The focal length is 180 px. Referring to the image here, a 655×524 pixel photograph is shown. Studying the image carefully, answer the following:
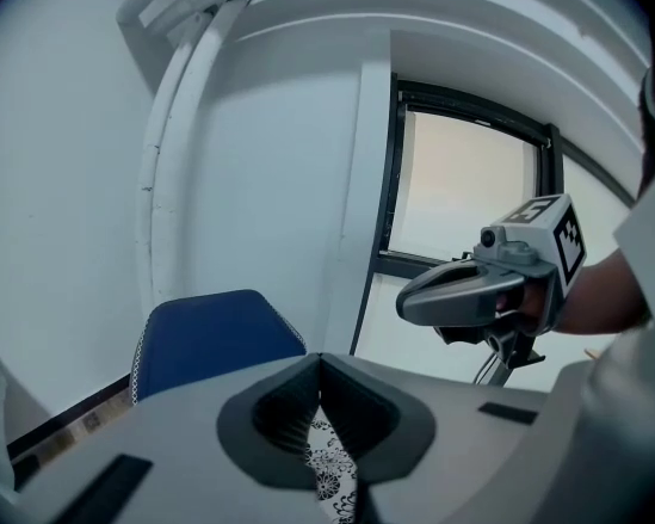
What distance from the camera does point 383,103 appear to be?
1.375 feet

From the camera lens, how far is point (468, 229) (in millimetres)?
716

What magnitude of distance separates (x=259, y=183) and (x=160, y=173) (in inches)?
12.60

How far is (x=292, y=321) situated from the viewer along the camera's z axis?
0.61 metres

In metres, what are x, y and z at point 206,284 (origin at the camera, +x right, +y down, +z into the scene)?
(-0.532, 0.100, 0.698)

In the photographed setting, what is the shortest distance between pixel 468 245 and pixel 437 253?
0.523 feet

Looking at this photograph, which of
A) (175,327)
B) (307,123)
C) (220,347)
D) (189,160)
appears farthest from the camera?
(189,160)

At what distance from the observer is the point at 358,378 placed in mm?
75

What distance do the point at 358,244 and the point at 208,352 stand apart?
0.47 m

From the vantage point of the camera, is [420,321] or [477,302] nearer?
[477,302]

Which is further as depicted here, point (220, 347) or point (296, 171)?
point (296, 171)

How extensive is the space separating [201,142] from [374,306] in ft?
3.60

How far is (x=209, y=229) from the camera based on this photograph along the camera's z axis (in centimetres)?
64.5

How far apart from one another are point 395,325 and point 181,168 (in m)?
1.08

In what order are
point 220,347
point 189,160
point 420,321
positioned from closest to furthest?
point 420,321 < point 220,347 < point 189,160

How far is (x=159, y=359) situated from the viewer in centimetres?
23.5

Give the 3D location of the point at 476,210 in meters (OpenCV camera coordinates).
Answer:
(0.689, -0.237, 0.691)

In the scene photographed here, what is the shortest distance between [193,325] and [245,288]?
1.103ft

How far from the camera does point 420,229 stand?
2.525 ft

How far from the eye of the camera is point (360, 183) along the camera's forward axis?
0.48 meters

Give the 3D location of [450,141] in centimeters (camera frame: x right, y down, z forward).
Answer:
(57.5, -55.7, 66.2)

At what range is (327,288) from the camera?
0.56 meters

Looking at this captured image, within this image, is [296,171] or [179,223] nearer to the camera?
[296,171]
